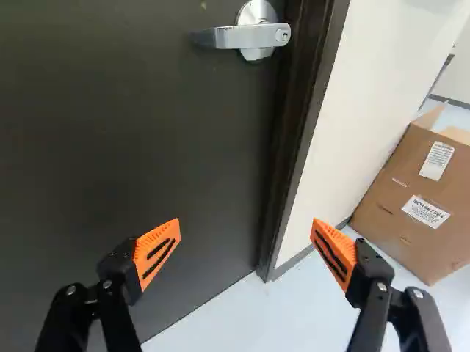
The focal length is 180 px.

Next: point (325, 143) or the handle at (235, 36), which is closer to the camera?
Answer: handle at (235, 36)
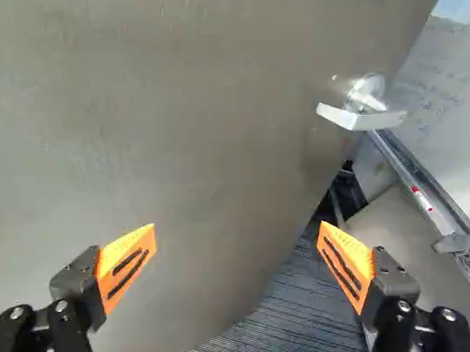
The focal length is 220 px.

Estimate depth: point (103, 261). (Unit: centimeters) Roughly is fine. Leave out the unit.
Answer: 13
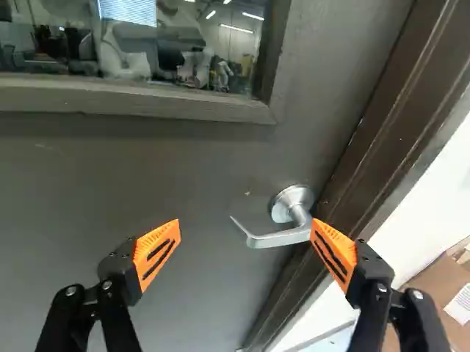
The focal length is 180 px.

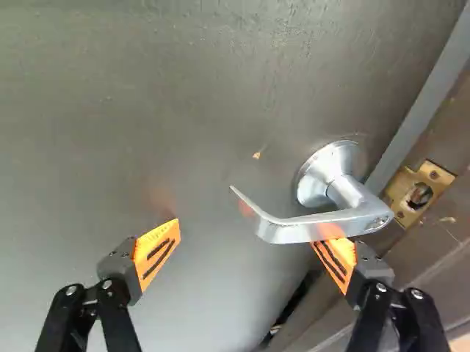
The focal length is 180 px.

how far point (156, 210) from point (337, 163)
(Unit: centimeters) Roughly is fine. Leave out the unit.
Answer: 27
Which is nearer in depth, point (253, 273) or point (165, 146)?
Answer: point (165, 146)
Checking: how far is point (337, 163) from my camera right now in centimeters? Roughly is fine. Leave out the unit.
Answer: 26
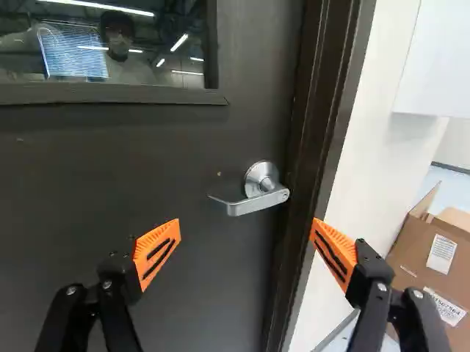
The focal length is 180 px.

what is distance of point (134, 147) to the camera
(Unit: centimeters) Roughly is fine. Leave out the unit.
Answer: 23
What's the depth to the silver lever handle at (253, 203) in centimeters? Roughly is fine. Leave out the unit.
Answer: 28
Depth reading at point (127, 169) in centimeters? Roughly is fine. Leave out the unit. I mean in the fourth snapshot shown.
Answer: 20
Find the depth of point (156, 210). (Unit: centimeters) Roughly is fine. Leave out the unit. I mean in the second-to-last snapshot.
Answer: 24
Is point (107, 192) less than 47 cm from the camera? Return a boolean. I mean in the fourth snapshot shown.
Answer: true
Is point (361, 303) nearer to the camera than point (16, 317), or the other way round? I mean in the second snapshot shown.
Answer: point (16, 317)
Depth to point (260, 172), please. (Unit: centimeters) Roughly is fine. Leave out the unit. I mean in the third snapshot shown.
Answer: 25
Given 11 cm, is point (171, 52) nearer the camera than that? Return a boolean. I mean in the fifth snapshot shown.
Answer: false
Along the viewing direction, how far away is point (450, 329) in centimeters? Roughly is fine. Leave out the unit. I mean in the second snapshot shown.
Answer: 9
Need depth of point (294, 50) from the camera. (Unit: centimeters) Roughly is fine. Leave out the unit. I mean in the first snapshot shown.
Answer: 31
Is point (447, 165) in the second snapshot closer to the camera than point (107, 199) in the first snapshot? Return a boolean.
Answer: false
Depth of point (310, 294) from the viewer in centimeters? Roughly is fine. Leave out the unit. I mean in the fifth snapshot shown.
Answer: 53
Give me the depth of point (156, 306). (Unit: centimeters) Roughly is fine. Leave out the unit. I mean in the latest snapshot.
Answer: 35
